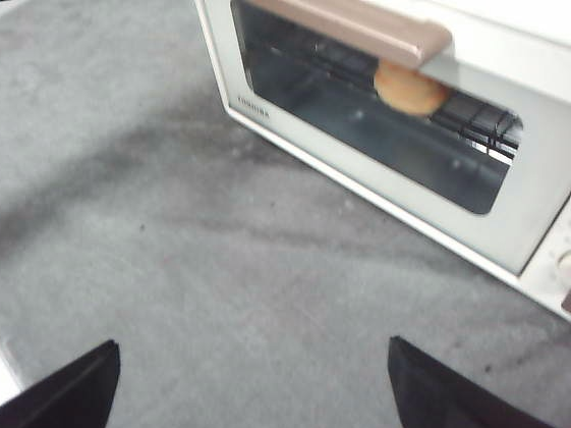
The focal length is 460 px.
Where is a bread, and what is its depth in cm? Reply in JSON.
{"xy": [410, 91], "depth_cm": 30.3}
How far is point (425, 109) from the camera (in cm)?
31.4
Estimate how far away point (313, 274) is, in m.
0.371
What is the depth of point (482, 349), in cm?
32.1
